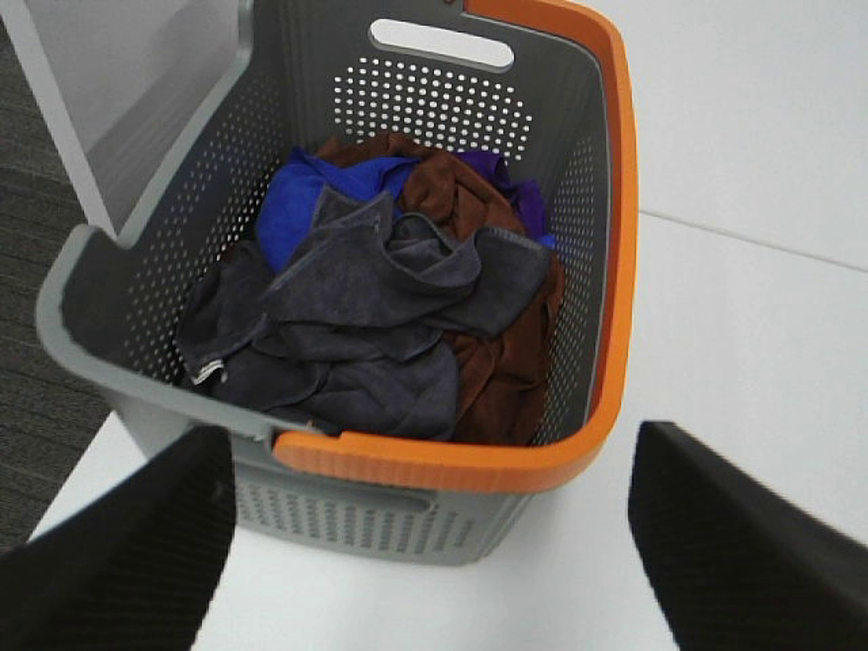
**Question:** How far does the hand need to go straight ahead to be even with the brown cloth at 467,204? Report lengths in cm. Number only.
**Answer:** 42.2

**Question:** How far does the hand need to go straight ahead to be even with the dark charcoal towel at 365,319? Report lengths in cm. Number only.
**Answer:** 28.9

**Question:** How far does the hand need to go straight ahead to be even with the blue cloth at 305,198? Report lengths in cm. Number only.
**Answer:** 40.0

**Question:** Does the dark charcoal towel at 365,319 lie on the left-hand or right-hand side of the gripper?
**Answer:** left

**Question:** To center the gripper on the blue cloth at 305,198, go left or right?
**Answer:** left

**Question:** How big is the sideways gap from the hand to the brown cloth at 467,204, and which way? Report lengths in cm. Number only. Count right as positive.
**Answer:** +3.5

